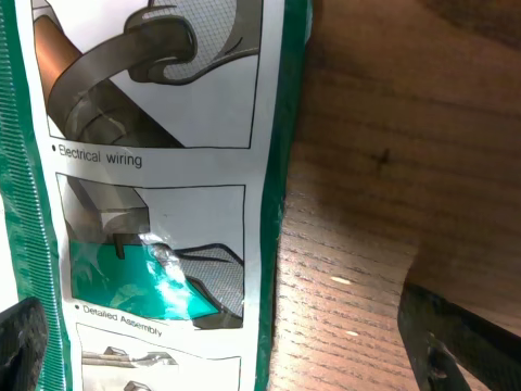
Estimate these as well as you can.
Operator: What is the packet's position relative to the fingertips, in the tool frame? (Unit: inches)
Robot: 0.7 to the left, 2.3 up, 0.5 forward
